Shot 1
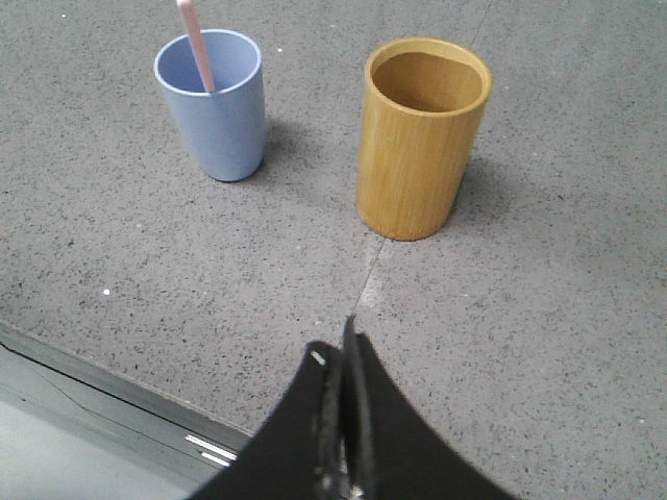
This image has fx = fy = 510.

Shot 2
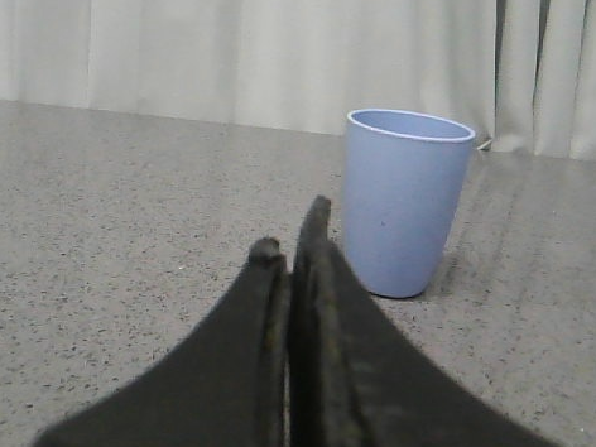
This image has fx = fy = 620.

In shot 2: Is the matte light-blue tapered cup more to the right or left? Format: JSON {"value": "right"}
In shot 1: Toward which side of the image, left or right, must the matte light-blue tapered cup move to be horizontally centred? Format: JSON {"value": "right"}
